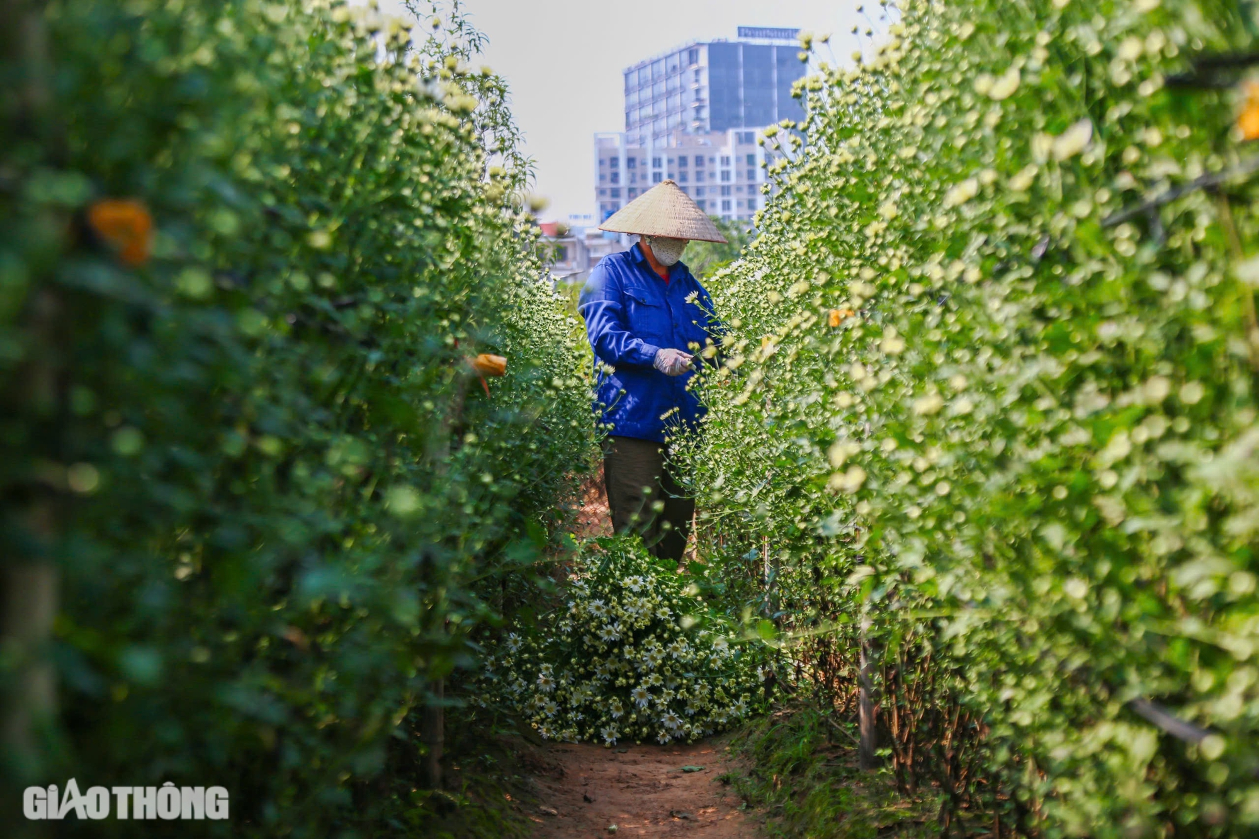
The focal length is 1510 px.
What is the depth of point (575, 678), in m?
4.643
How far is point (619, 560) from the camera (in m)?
4.763
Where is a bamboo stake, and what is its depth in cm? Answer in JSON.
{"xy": [866, 703], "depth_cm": 375.1}
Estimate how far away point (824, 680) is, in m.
4.199
